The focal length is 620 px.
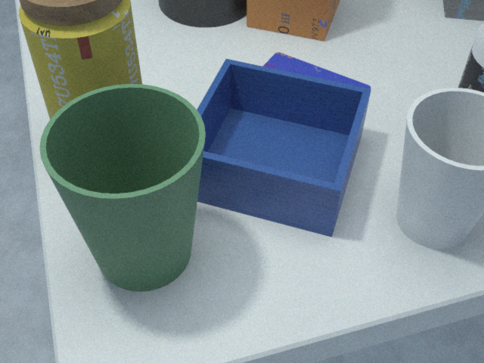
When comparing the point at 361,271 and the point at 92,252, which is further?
the point at 361,271

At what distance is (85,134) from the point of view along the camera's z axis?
0.342 metres

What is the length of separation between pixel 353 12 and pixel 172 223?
1.077 ft

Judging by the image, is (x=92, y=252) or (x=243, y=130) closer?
(x=92, y=252)

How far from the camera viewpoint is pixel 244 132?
1.482ft

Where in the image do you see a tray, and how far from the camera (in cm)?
[281, 139], 44.7 cm

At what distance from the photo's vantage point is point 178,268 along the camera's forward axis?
1.194 feet

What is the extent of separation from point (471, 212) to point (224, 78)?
0.186 meters

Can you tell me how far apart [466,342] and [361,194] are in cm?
73.6

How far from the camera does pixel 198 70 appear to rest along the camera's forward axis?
50.4 centimetres

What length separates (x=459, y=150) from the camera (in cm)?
38.7

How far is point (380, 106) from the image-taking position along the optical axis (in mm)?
477

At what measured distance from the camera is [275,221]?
15.76 inches

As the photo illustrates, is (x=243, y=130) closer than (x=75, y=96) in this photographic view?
No

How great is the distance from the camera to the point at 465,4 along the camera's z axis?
544mm

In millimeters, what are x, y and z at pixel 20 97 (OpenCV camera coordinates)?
(-513, -194, 1446)

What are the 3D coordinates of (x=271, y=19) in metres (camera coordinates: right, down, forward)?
(0.025, -0.138, 0.531)

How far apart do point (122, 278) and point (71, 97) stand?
0.113 m
